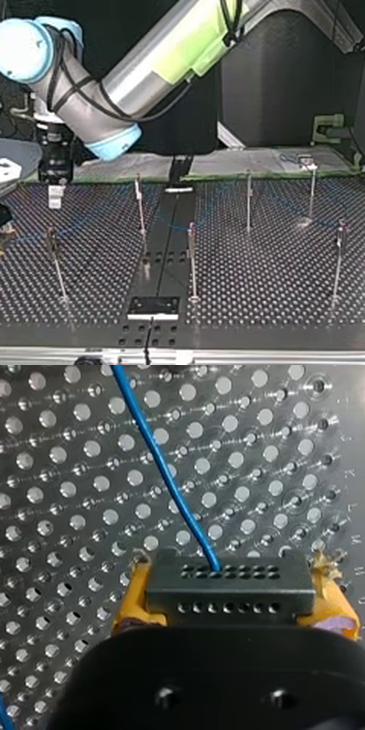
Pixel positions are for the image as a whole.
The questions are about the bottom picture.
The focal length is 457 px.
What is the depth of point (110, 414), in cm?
26.0
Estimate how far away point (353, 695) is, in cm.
8.0
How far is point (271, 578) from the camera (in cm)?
12.4
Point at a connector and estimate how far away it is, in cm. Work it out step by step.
Pixel: (227, 599)
Endpoints: (146, 587), (313, 589)
Size in pixels = √((313 − 146)² + (589 − 587)²) = 167 px
True size ≈ 4.5 cm
Depth = focal length × true size / size in pixels = 457 × 4.5 / 167 = 12.3 cm
